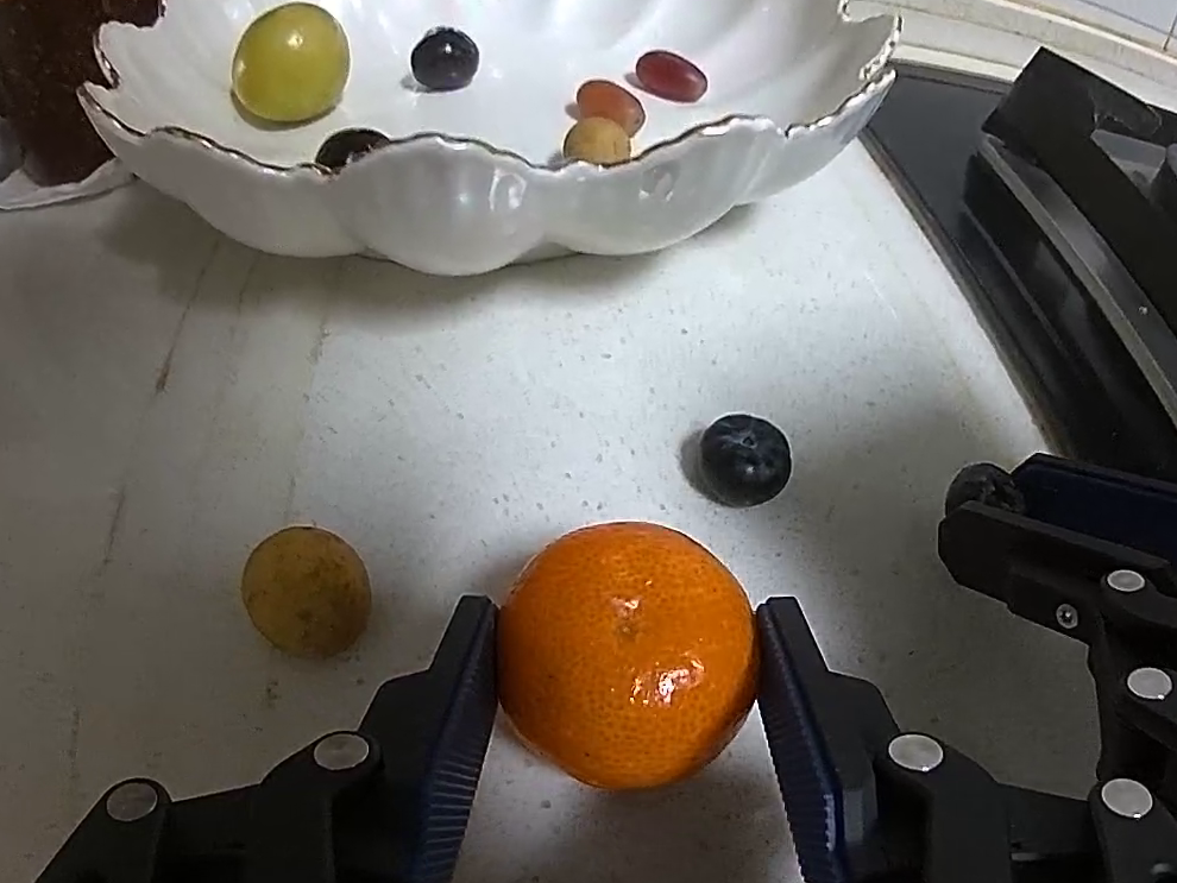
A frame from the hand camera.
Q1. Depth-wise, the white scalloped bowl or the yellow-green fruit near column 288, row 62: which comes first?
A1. the white scalloped bowl

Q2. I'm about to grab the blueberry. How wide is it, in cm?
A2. 2.4 cm

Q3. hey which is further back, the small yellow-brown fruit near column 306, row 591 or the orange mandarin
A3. the small yellow-brown fruit

